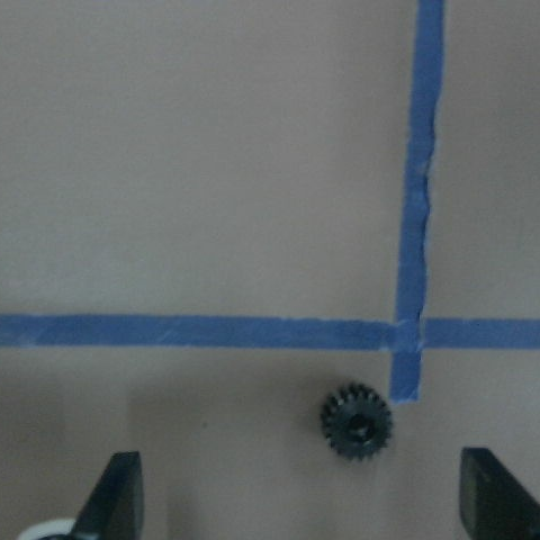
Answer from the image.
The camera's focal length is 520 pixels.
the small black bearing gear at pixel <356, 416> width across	2 centimeters
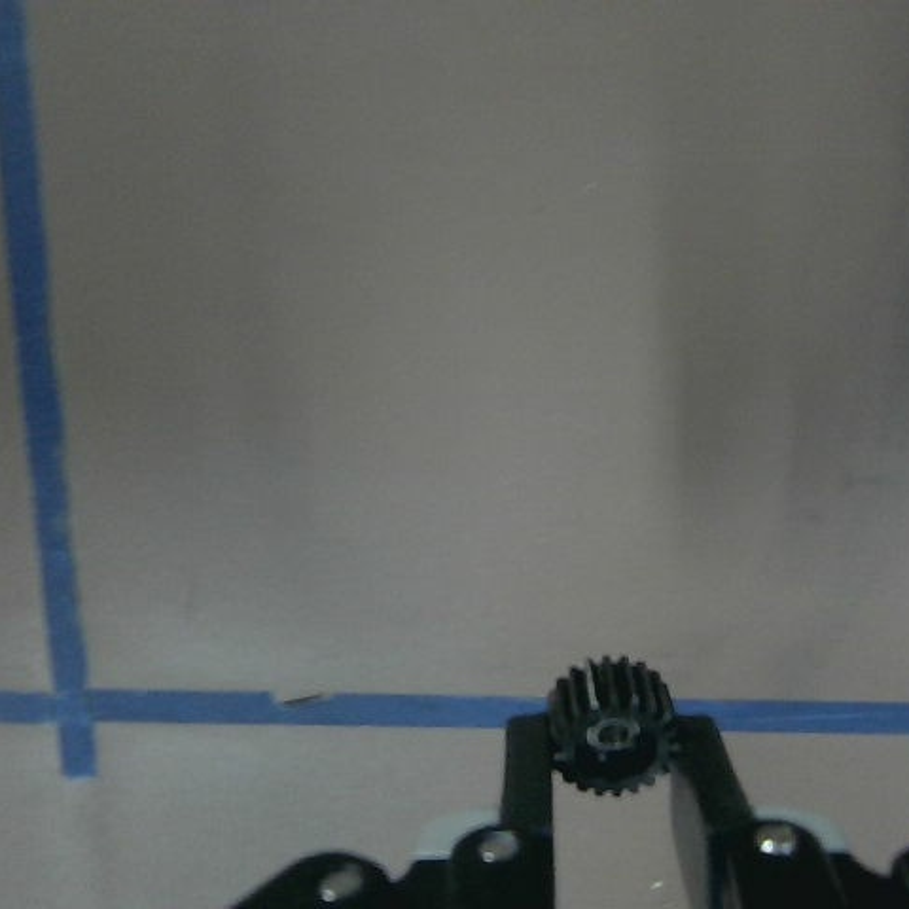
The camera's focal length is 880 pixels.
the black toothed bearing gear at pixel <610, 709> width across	2 centimeters
